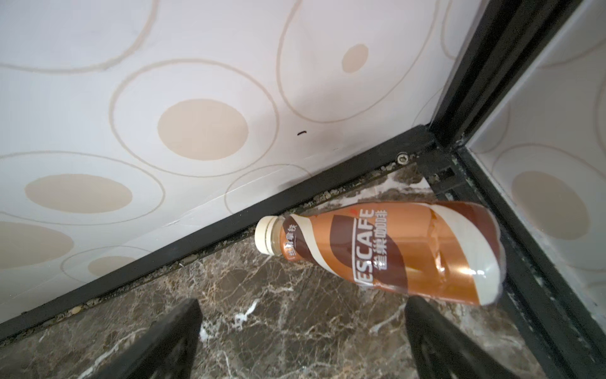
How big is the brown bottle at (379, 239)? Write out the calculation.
Physical span ~ 16.2 cm
Edges: (259, 221), (504, 258)
Apparent span = sqrt((504 - 259)**2 + (258 - 221)**2) = 248 px
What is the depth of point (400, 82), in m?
0.17
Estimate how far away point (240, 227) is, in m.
0.24
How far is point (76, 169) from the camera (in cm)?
14.1
